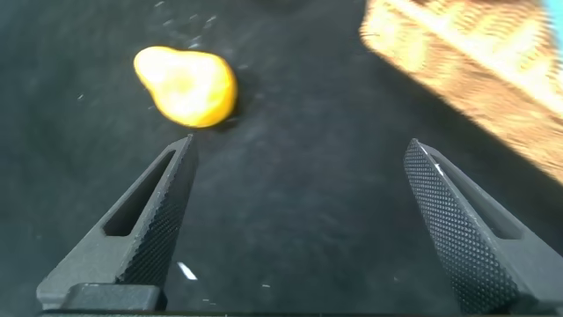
The estimated depth of the yellow pear from the camera is 24.5 cm.
The real-world width of the yellow pear is close to 8.0 cm.
